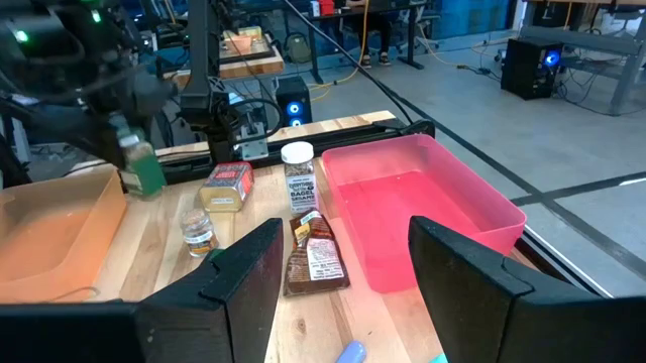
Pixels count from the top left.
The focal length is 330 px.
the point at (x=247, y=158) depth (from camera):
66.0 cm
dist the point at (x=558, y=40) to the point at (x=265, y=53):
350.6 cm
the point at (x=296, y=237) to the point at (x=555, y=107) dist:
388.9 cm
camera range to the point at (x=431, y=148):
56.9 cm
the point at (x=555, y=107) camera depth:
336.5 cm
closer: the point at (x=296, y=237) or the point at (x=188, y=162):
the point at (x=296, y=237)
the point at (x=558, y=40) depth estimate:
342.8 cm
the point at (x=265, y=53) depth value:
143.0 cm
